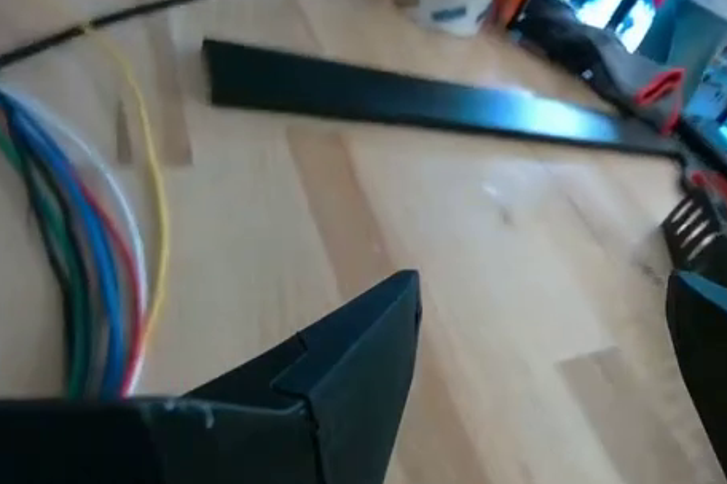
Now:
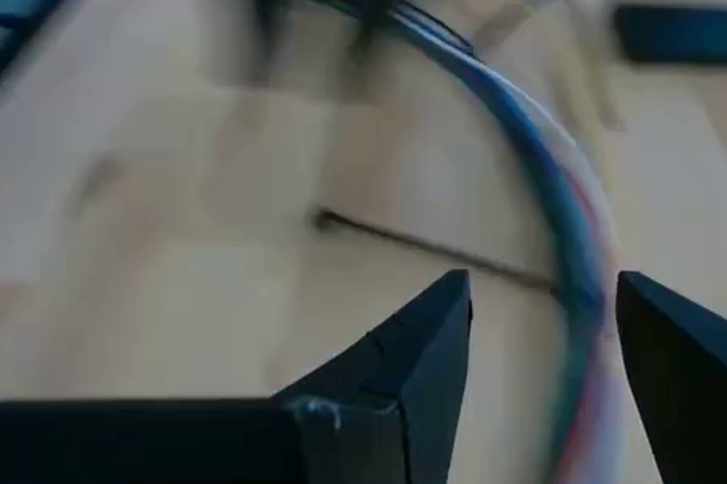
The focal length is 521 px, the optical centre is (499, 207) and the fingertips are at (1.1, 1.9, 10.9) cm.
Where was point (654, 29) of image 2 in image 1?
[251, 71]
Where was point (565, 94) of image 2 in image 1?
[124, 124]
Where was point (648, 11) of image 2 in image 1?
[243, 52]
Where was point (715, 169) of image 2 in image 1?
[293, 208]
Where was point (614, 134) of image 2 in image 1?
[184, 169]
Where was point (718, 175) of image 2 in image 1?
[295, 214]
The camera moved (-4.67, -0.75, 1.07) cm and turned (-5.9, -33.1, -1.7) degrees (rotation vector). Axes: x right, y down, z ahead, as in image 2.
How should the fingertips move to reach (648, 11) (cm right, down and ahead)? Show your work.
Match in image 1: (243, 52)
Lens distortion: small
Corrected for the turn = (243, 52) rotated by (5.9, 33.1, 1.7) degrees = (565, 6)
Parallax in x = 565 - 648 = -83 px
Pixels from centre = 565 - 499 = 66 px
Depth = (focal length * move right - pixels from centre * move ahead) / parallax = (521 * (-4.67) - 66 * 1.07) / (-83) = (-2433.07 - 70.62) / (-83) = -2503.69 / (-83) = 30.2 cm
Right of the camera = (x - centre x) * depth / focal length = (648 - 499) * 30.2 / 521 = 8.6 cm
Down from the camera = (y - centre y) * depth / focal length = (11 - 207) * 30.2 / 521 = -11.4 cm
Offset = (right, down, depth) - fingertips = (8.6, -11.4, 30.2) - (1.1, 1.9, 10.9) = (7.5, -13.3, 19.3) cm
If I closed now, would that point be between the fingertips? no
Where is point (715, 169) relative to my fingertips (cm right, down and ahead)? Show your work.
Match in image 1: (293, 208)
Lens distortion: small
Corrected for the turn = (293, 208) rotated by (5.9, 33.1, 1.7) degrees = (606, 153)
Parallax in x = 606 - 715 = -109 px
Pixels from centre = 606 - 499 = 107 px
Depth = (focal length * move right - pixels from centre * move ahead) / parallax = (521 * (-4.67) - 107 * 1.07) / (-109) = (-2433.07 - 114.49) / (-109) = -2547.56 / (-109) = 23.4 cm
Right of the camera = (x - centre x) * depth / focal length = (715 - 499) * 23.4 / 521 = 9.7 cm
Down from the camera = (y - centre y) * depth / focal length = (169 - 207) * 23.4 / 521 = -1.7 cm
Offset = (right, down, depth) - fingertips = (9.7, -1.7, 23.4) - (1.1, 1.9, 10.9) = (8.6, -3.6, 12.5) cm
If I closed now, would that point be between the fingertips? no
